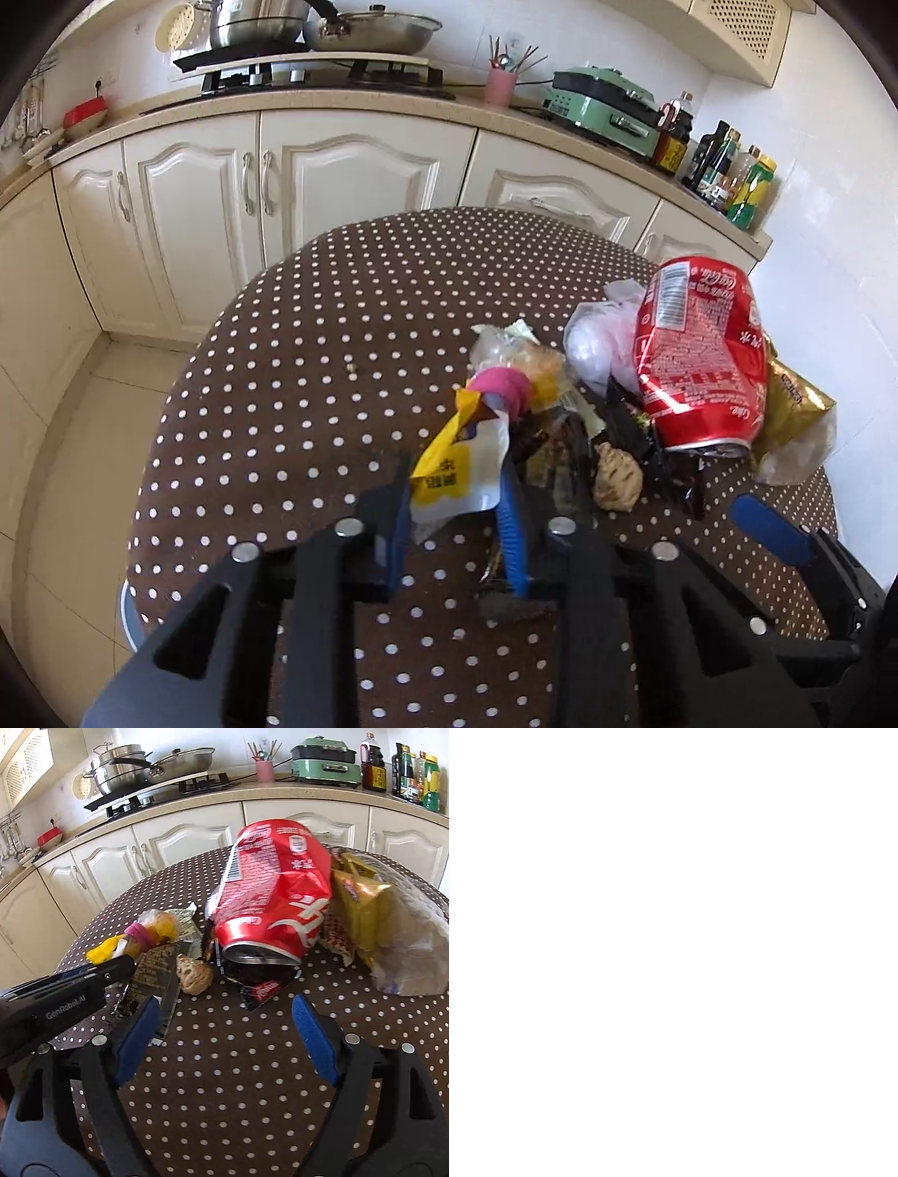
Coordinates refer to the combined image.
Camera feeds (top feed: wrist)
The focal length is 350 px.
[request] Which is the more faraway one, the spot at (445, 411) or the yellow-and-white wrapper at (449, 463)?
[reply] The spot at (445, 411).
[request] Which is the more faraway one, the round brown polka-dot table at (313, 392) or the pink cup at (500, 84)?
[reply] The pink cup.
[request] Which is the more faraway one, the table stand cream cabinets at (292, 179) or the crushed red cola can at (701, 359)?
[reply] The table stand cream cabinets.
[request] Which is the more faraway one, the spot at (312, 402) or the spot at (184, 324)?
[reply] The spot at (184, 324).
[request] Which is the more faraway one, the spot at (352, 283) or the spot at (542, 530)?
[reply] The spot at (352, 283).
